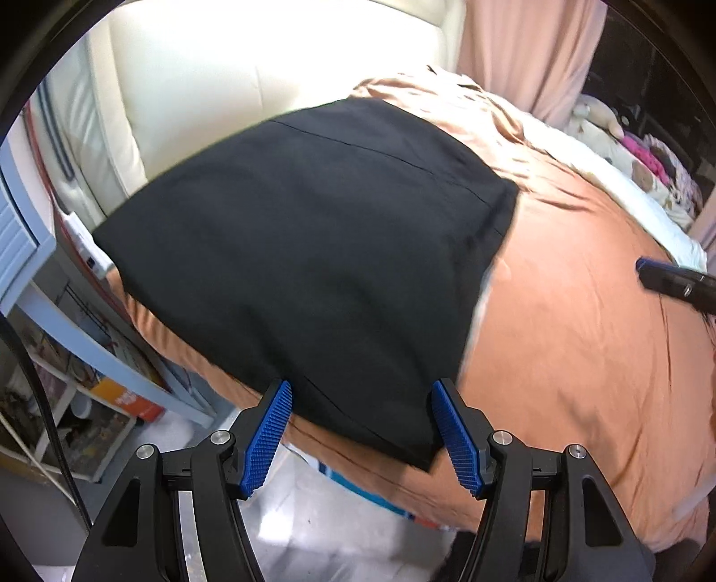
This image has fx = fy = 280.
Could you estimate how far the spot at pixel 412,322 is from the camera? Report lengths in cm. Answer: ~12.7 centimeters
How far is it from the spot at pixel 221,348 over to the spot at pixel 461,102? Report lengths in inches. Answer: ~28.4 inches
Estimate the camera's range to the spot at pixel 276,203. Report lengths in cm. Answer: ~15.5 centimeters
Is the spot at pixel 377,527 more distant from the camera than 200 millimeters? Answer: yes
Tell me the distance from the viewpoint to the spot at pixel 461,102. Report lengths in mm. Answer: ~499 millimeters
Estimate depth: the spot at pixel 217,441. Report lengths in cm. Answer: ~6.7 centimeters
